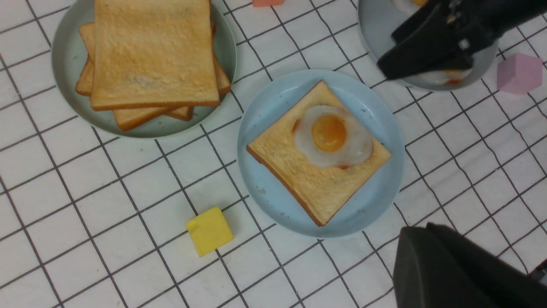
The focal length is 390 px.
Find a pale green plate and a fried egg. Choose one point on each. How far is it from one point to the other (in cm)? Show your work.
Pale green plate: pixel (68, 77), depth ≈ 40.6 cm
Fried egg: pixel (330, 137), depth ≈ 41.8 cm
Gap across the image ≈ 28.3 cm
Depth gap = 41.8 − 40.6 = 1.2 cm
Distance = √(gap across the image² + depth gap²) = √(28.3² + 1.2²) = 28.3 cm
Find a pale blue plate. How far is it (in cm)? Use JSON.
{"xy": [273, 106], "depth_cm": 43.9}
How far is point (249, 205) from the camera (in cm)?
41.0
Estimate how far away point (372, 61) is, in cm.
47.5
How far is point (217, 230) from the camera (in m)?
0.366
